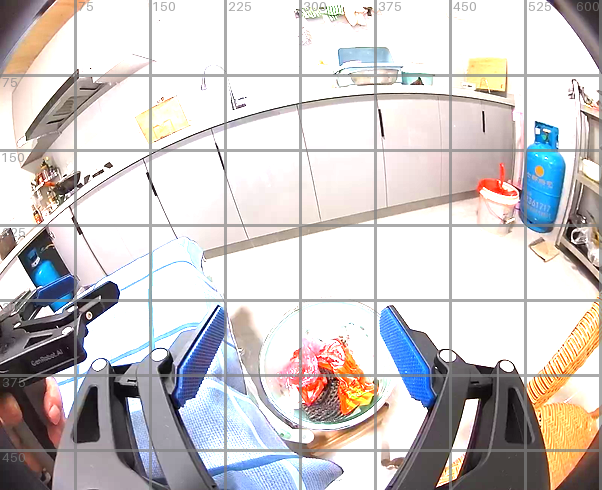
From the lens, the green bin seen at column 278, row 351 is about 37.9 centimeters away.
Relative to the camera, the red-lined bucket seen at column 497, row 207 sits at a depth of 87.8 centimeters.
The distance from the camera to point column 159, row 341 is 27.0 centimeters.
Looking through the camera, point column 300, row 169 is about 112.4 centimeters away.
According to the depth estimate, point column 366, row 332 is 40.0 centimeters from the camera.
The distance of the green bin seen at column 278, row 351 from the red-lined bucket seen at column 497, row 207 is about 122.9 centimeters.
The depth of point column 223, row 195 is 115.2 centimeters.
